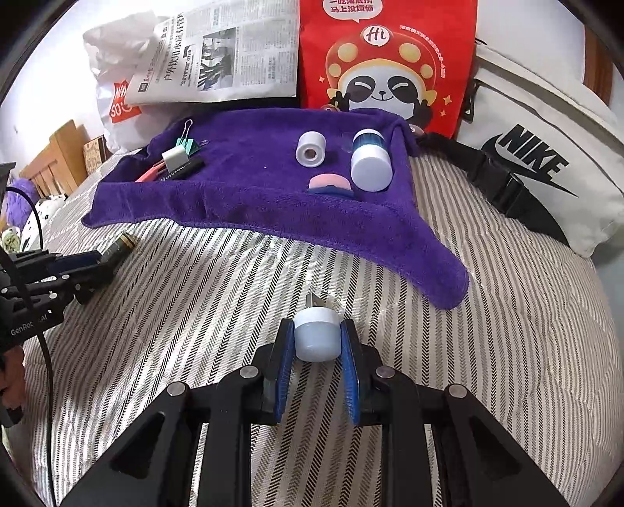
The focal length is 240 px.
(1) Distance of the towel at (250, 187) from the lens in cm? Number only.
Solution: 15.0
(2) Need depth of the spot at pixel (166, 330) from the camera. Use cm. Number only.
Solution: 12.5
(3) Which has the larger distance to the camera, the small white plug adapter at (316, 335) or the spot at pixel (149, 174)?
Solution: spot at pixel (149, 174)
